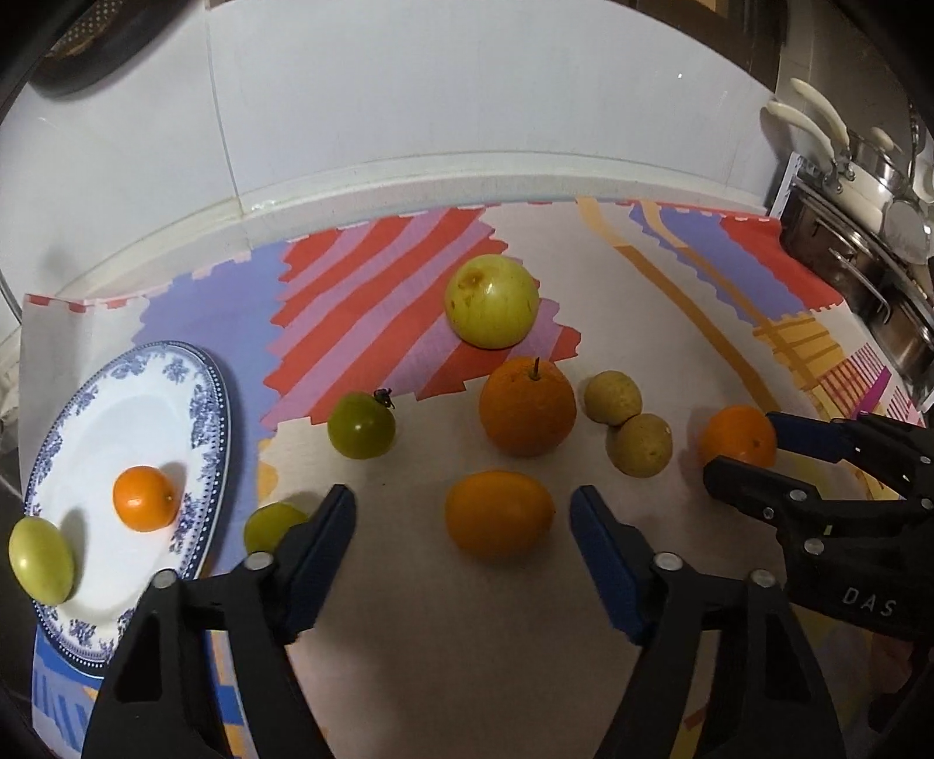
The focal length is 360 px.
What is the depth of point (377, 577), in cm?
12.0
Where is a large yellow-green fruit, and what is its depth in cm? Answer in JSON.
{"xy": [491, 296], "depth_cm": 16.3}
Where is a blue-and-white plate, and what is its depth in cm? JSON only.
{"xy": [153, 407], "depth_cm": 16.0}
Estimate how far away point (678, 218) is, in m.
0.329
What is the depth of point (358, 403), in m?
0.141
